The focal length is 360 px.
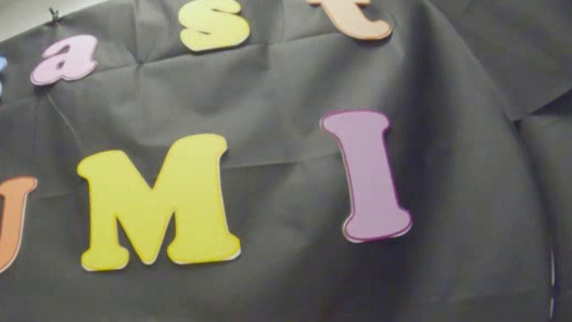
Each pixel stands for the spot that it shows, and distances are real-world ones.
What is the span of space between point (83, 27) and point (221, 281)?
104.0 centimetres

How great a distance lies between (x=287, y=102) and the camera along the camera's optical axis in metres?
0.84

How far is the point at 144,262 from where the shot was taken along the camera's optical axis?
676 millimetres

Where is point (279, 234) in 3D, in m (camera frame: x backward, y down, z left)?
(-0.710, 0.165, 0.012)

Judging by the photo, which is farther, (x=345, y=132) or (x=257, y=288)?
(x=345, y=132)

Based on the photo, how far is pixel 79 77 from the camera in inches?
36.10

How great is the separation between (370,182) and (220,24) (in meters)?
0.62

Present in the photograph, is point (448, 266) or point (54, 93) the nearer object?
point (448, 266)

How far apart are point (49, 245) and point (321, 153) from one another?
2.228 ft

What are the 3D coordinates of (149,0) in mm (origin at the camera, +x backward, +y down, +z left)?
(-1052, -643, 367)

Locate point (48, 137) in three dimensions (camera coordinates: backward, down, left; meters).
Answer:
(-0.828, -0.112, 0.621)

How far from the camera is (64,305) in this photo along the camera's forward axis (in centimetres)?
62.0

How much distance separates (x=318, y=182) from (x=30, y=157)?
748 millimetres

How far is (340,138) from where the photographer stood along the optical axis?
79.3 cm

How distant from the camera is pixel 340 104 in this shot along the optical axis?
0.83 m

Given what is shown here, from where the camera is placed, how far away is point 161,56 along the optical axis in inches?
36.36

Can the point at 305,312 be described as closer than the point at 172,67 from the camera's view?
Yes

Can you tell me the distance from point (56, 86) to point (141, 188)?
19.71 inches

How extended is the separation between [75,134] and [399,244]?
82.9 centimetres

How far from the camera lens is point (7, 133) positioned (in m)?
0.84

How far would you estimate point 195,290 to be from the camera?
654 mm
